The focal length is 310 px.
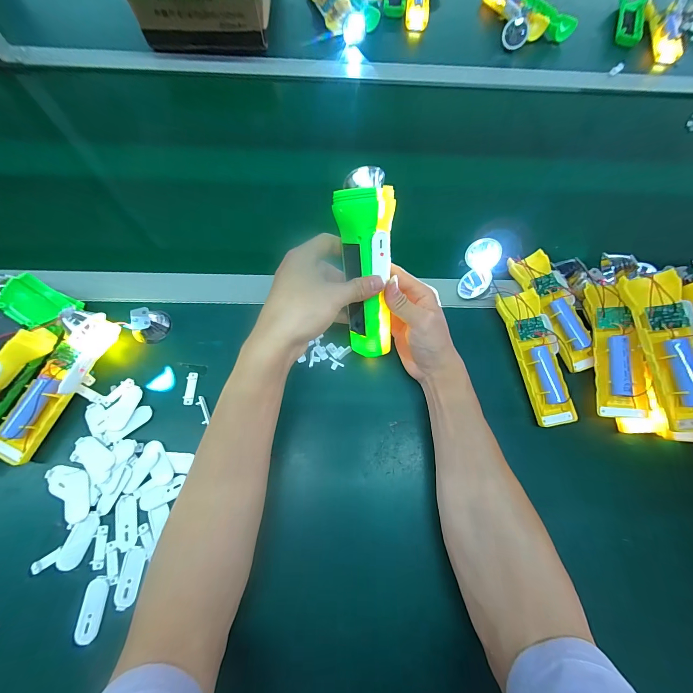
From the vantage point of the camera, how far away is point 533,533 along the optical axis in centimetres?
26.4

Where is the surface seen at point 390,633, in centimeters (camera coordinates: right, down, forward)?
(4.3, 28.2, 30.3)

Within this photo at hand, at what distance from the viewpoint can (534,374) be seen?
0.36m

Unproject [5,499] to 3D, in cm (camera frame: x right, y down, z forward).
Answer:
(-34.6, 15.5, 31.2)

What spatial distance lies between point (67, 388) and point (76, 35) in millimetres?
1033

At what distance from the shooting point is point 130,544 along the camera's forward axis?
301 millimetres

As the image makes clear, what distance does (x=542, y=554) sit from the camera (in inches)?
10.12

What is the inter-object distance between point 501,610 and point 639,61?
98.4cm

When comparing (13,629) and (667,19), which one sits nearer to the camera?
(13,629)

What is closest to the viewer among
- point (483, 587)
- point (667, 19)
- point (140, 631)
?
point (140, 631)

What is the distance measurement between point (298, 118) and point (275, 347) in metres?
0.69

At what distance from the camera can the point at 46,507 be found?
302mm

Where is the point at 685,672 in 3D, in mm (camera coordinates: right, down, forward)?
(344, 330, 312)

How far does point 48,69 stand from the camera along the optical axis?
0.60 meters

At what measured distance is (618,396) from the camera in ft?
1.08

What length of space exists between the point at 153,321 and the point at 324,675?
40.3cm

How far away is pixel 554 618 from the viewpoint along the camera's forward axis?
0.23 m

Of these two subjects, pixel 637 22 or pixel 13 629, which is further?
pixel 637 22

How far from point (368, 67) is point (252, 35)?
8.78 inches

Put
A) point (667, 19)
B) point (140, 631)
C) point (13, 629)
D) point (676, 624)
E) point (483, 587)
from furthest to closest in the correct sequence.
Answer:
point (667, 19) > point (676, 624) > point (13, 629) > point (483, 587) > point (140, 631)

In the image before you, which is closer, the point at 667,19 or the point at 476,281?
the point at 476,281

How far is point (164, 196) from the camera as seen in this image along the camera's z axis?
95.4 centimetres

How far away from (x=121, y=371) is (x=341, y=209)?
1.025 ft
